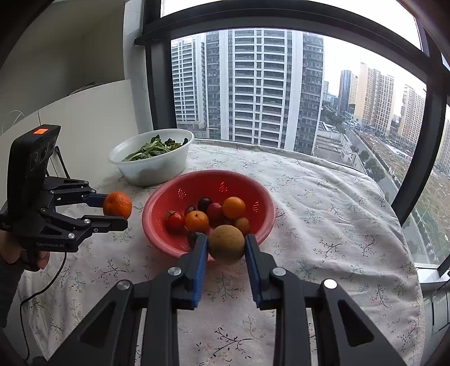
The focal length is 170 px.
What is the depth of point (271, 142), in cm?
67.3
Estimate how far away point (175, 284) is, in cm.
7.5
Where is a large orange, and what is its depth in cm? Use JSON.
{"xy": [117, 203], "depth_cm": 16.9}
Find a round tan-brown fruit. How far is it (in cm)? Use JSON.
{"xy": [225, 240], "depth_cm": 12.0}
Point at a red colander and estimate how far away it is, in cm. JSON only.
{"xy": [183, 191], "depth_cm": 30.9}
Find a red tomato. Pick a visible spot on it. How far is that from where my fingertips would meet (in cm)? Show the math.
Where the fingertips would meet: pixel (227, 242), depth ≈ 12.9 cm
Red tomato: pixel (175, 219), depth ≈ 25.8 cm
Ahead = object depth - fingertip depth = 25.8 - 12.9 = 12.9 cm
Right of the fingertips ≈ -7.8 cm
Down from the fingertips ≈ 0.0 cm
Straight-line distance = √(ahead² + right² + down²) = √(12.9² + (-7.8)² + 0.0²) = 15.1 cm
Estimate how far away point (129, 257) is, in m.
0.227
